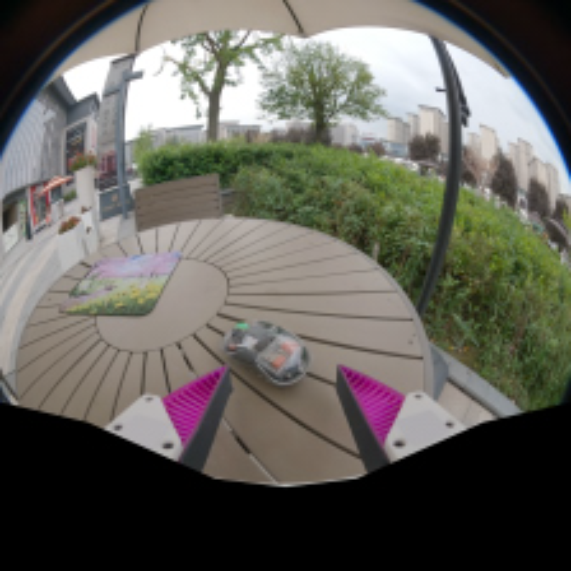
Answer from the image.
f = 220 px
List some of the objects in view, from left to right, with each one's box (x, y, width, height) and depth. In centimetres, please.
- colorful floral placemat: [61, 252, 120, 64], 35.3 cm
- green tree: [133, 125, 20, 41], 339.1 cm
- brown wooden chair: [135, 173, 87, 59], 107.2 cm

